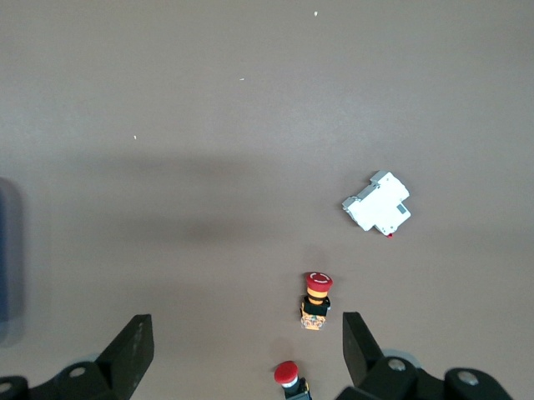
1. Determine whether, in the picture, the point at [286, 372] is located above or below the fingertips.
below
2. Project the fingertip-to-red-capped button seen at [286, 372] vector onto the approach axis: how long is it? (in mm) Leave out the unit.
294
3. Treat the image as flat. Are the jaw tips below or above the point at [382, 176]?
below
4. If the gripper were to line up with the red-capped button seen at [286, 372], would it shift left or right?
right
